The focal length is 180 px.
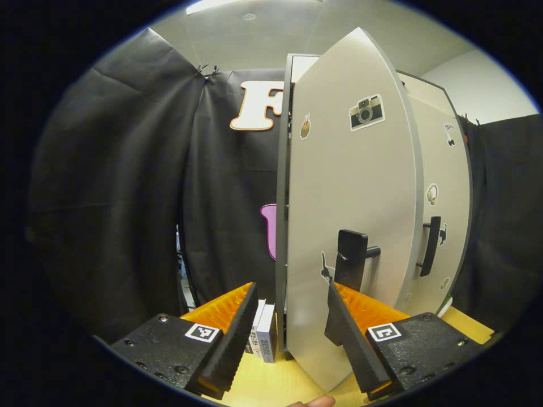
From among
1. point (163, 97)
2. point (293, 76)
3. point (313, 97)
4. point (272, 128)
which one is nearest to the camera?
point (313, 97)

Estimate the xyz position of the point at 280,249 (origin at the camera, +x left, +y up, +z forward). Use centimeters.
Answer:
(-1.6, -9.9, 33.7)

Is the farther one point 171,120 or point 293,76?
point 171,120

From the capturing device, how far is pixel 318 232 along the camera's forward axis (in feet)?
0.78

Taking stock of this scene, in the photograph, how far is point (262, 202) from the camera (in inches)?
27.49

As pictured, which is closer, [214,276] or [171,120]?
[171,120]

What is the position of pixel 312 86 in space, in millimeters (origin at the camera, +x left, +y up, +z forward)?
(-65, 240, 256)

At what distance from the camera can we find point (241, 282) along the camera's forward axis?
72.3 centimetres

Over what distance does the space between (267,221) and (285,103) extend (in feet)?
1.62

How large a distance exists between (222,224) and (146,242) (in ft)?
1.06

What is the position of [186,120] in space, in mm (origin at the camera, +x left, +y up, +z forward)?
(358, 381, 606)

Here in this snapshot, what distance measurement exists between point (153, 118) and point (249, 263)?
720 mm

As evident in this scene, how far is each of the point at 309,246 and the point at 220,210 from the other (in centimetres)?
51.5

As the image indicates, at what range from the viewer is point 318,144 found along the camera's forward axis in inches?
9.55

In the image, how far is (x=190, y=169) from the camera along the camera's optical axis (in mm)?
663

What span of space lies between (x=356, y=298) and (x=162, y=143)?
0.67 meters

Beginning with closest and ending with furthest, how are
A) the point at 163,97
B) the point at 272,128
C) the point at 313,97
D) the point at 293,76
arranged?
the point at 313,97, the point at 293,76, the point at 163,97, the point at 272,128

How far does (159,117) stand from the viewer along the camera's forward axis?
45.5cm

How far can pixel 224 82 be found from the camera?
2.177ft

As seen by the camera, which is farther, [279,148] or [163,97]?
[163,97]

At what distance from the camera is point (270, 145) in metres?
0.67

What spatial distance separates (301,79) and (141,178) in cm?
51.4

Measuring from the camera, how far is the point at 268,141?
2.190 ft
